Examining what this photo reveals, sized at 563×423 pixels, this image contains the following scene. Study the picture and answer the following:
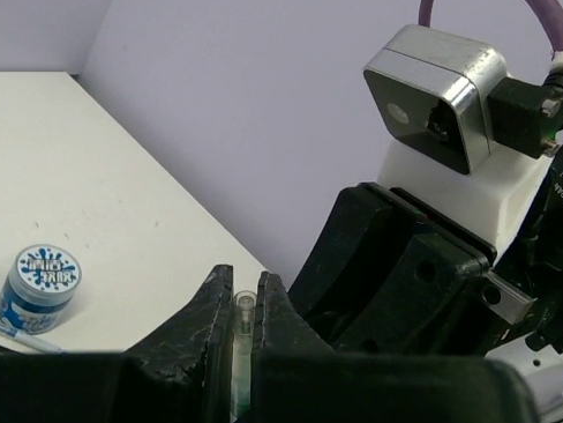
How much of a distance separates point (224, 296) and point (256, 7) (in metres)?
0.689

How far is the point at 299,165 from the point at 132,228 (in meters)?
0.283

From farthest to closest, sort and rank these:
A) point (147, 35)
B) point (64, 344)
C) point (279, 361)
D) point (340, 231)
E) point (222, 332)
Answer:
1. point (147, 35)
2. point (64, 344)
3. point (340, 231)
4. point (222, 332)
5. point (279, 361)

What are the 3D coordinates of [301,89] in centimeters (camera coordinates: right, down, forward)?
(3.1, -19.0, 71.9)

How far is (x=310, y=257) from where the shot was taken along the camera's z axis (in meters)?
0.179

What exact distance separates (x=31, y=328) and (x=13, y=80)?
1.557 ft

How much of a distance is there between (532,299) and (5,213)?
568 mm

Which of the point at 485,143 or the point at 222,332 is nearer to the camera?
the point at 222,332

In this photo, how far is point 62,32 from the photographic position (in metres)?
0.781

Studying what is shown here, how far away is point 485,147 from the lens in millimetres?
150

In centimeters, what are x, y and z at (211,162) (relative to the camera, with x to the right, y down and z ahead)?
(-12.6, -8.7, 81.4)

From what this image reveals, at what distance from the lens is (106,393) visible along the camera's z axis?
34mm

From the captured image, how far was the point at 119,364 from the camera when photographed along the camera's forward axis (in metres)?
0.037

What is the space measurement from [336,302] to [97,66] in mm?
844

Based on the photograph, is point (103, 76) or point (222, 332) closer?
point (222, 332)

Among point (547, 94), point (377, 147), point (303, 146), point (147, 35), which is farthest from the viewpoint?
point (147, 35)

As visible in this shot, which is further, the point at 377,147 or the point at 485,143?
the point at 377,147

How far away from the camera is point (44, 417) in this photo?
0.099 feet

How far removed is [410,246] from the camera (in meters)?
0.152

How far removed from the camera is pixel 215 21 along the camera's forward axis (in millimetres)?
748

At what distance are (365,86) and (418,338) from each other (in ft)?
1.918

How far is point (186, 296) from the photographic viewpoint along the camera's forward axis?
615mm

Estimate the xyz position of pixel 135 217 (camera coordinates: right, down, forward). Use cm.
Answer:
(-21.7, 1.0, 66.6)
